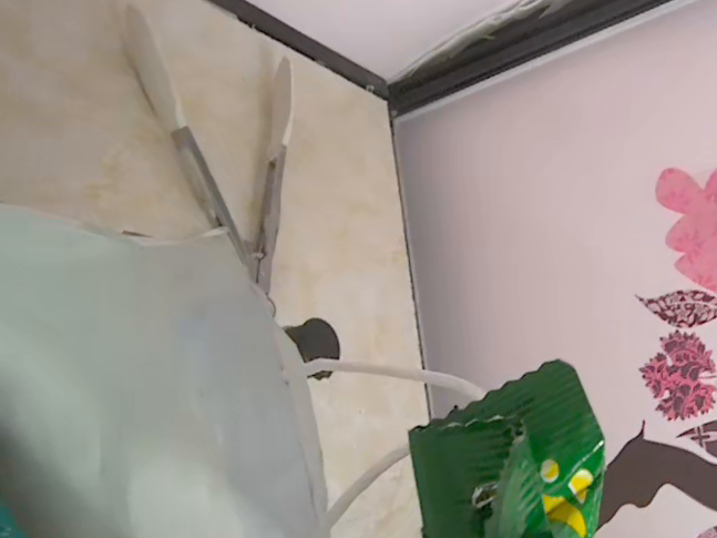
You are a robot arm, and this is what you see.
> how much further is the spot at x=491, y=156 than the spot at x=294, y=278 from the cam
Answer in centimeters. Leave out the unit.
17.6
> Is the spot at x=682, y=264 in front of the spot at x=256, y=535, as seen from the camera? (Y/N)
N
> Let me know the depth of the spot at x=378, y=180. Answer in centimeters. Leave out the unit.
86.8
